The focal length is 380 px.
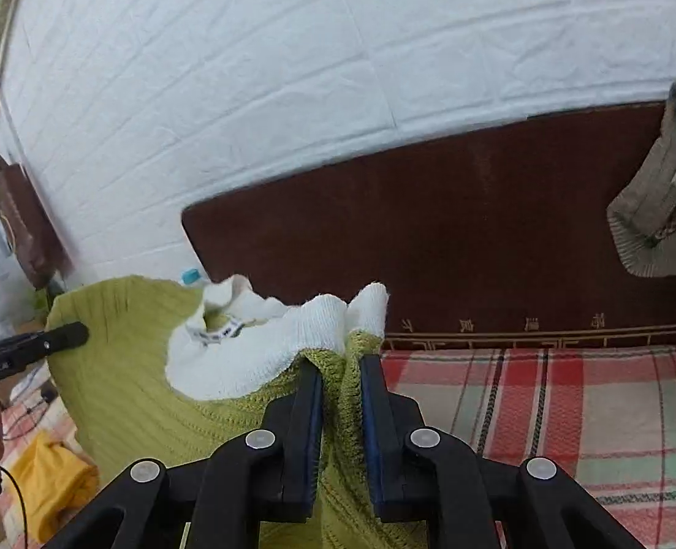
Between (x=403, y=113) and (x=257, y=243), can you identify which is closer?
(x=403, y=113)

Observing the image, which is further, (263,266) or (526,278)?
(263,266)

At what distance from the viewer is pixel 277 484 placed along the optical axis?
7.0 cm

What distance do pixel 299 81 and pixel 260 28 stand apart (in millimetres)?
78

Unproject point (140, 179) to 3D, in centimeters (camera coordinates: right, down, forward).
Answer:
(-33.9, -16.2, 57.3)

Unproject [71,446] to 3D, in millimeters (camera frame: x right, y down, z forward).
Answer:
(-508, 330, 534)

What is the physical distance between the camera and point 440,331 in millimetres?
432

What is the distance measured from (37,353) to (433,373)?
1.260 ft

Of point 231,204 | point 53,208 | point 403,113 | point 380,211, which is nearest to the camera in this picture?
point 403,113

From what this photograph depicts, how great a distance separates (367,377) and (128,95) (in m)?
0.587

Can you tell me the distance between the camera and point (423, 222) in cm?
36.6

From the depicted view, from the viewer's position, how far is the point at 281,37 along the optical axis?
1.105 ft

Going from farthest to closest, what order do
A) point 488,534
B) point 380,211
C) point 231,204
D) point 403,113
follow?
point 231,204 → point 380,211 → point 403,113 → point 488,534

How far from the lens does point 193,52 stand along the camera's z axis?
1.273 feet

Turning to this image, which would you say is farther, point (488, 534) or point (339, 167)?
point (339, 167)

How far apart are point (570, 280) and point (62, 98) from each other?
2.967ft

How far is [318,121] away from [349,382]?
330 mm

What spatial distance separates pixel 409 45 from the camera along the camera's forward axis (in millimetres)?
294

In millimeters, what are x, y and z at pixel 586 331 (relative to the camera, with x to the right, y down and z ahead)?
(263, 62, 336)

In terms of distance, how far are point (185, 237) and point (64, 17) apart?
50.7 cm

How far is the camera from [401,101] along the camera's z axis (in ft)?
1.078

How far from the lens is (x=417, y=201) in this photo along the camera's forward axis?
0.357 m

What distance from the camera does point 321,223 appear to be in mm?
429
